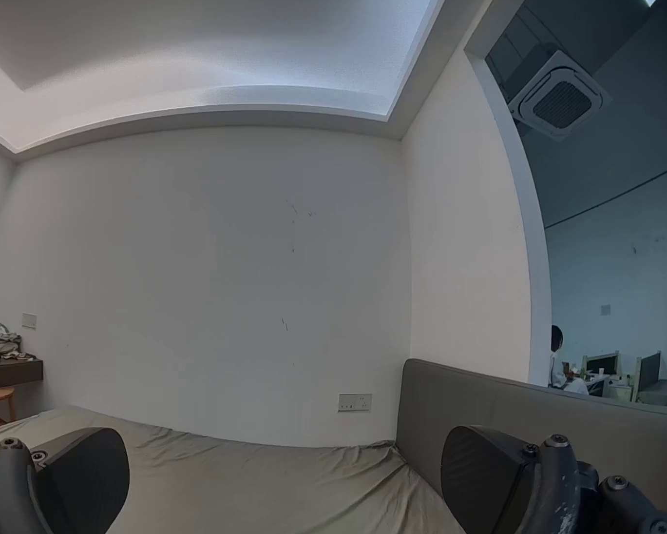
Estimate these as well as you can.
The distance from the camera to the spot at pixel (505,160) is 803 mm.
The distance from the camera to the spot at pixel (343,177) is 1593 mm.
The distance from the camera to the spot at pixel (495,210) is 874 mm.
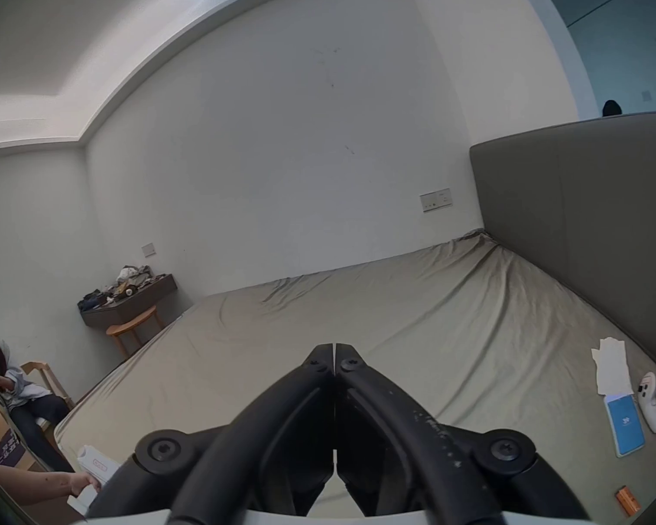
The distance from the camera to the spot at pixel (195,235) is 1604 mm.
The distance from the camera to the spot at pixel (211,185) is 1454 mm.
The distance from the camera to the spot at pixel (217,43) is 1099 mm.
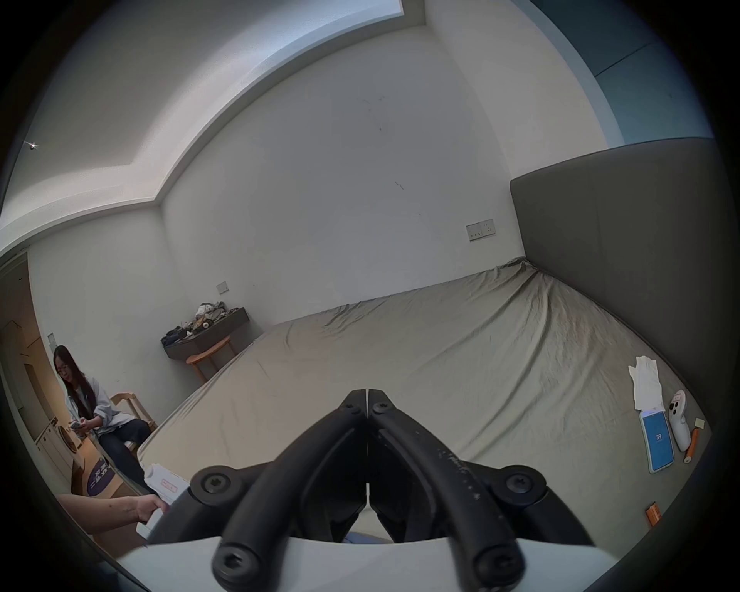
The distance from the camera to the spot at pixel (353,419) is 79 mm.
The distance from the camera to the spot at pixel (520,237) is 1113 mm.
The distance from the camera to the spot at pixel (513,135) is 758 mm.
